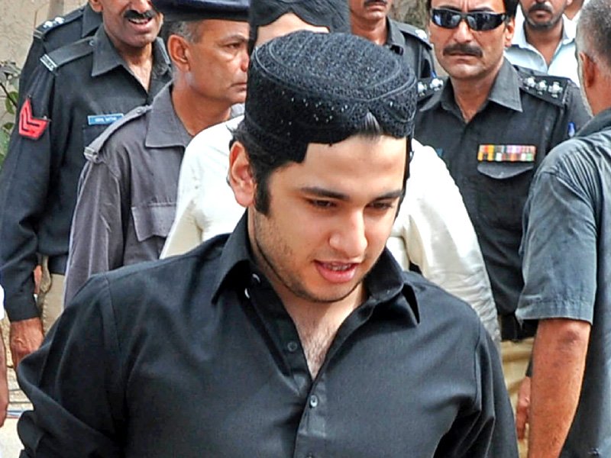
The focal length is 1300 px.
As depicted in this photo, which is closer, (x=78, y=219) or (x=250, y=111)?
(x=250, y=111)

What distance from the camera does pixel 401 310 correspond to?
6.64ft

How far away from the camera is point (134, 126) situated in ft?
11.7

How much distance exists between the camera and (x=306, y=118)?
1864 millimetres

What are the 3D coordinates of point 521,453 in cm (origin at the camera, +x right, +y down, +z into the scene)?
(62, 64, 374)

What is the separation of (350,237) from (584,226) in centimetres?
131

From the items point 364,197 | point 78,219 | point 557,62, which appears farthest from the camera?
point 557,62

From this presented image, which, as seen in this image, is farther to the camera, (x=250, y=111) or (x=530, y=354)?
(x=530, y=354)

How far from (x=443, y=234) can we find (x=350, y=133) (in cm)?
109

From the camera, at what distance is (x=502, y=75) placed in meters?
4.05

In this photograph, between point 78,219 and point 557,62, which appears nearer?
point 78,219

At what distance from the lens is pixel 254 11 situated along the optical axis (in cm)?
306

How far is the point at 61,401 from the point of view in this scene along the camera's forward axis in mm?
1979

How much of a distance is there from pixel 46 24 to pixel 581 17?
264 cm

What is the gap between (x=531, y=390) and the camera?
10.6 feet

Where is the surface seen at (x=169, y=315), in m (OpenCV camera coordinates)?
(-0.20, 0.13, 1.96)

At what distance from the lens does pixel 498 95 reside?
3.97 metres

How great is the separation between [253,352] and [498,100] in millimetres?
2213

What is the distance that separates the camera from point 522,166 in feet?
12.7

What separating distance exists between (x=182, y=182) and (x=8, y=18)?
4.82 meters

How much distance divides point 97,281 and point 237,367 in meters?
0.27

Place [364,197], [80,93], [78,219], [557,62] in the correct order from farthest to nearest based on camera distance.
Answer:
[557,62] > [80,93] > [78,219] > [364,197]

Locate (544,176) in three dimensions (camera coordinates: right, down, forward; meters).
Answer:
(0.57, -0.12, 3.10)
